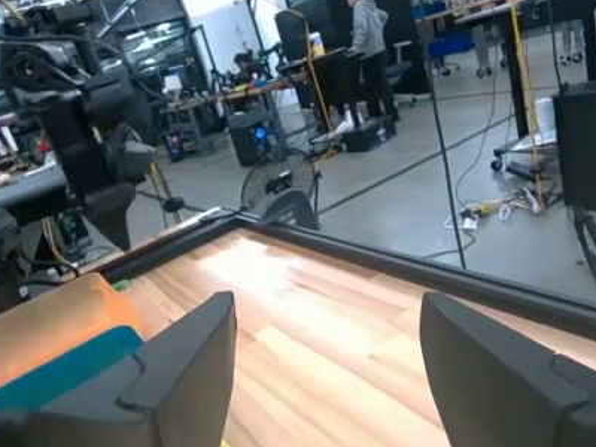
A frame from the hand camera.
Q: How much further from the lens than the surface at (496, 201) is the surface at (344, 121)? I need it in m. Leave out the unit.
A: 2.18
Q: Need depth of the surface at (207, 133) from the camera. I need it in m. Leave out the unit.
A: 5.44
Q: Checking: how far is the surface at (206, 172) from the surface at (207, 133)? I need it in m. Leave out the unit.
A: 0.67
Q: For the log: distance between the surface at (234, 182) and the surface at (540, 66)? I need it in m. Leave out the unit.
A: 2.61
